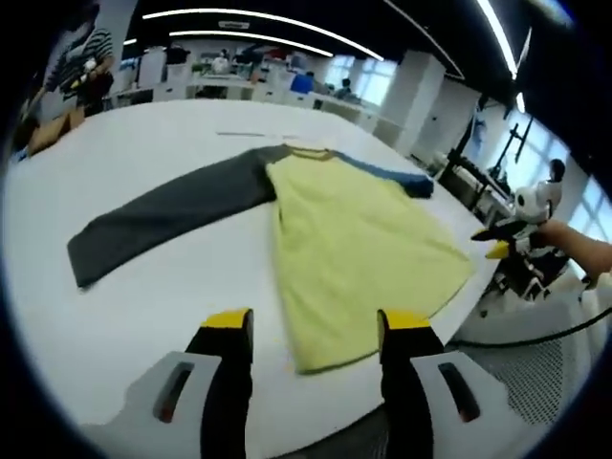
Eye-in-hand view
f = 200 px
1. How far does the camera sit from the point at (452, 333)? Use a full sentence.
The point at (452, 333) appears at a camera distance of 184 mm.
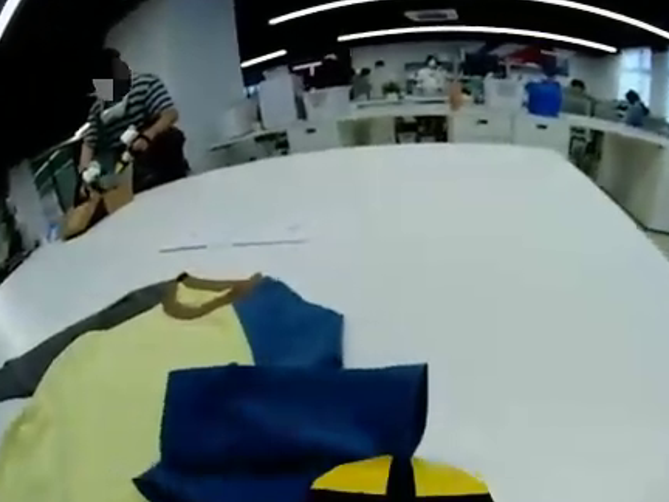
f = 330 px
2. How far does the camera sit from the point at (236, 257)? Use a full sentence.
The point at (236, 257) appears at a camera distance of 416 mm.
